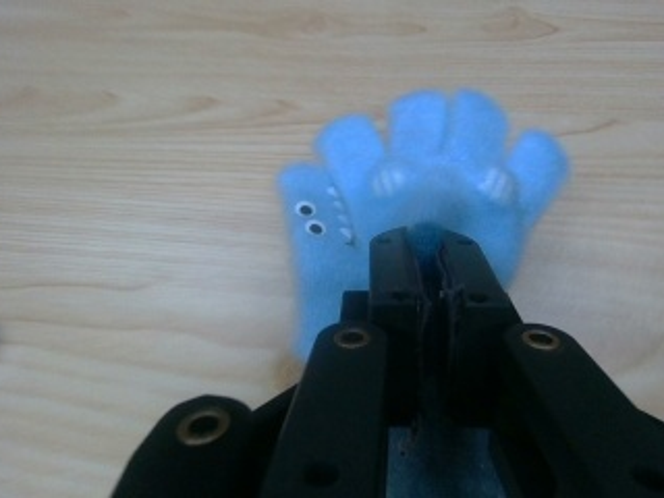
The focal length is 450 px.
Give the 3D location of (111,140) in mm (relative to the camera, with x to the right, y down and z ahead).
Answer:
(-99, -49, 212)

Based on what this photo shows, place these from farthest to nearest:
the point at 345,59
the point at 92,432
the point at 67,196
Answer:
the point at 345,59, the point at 67,196, the point at 92,432

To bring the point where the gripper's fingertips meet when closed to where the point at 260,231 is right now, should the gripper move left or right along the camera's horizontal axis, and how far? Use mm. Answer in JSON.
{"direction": "left", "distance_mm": 47}

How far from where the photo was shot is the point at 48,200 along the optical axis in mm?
199

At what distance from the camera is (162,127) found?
21.2 centimetres

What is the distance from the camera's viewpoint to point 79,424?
0.15 metres

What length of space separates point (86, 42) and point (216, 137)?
0.11 meters

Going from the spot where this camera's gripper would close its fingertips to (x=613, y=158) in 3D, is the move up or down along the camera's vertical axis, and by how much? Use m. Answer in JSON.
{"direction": "up", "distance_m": 0.044}

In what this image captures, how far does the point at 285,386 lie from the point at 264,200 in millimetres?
76

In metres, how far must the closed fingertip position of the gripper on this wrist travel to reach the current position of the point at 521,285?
0.07

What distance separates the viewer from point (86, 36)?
0.823 feet

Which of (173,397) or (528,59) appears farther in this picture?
(528,59)

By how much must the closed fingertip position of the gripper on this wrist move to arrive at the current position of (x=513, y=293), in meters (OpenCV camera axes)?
(0.045, 0.010, 0.045)

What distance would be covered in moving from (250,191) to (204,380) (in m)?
0.08

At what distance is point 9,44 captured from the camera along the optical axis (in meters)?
0.25

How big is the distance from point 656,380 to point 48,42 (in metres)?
0.32

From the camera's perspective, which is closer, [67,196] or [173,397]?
[173,397]

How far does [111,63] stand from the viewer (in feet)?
0.78

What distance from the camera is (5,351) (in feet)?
0.55

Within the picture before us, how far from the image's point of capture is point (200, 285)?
17.2cm

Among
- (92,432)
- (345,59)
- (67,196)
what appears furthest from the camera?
(345,59)

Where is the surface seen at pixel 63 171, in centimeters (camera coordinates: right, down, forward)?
(-11.6, -3.4, 20.6)

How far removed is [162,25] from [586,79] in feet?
0.72

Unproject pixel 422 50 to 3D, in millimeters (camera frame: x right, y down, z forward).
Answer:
(45, -98, 220)

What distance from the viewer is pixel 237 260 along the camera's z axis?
17.5cm

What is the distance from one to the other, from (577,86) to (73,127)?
0.768 feet
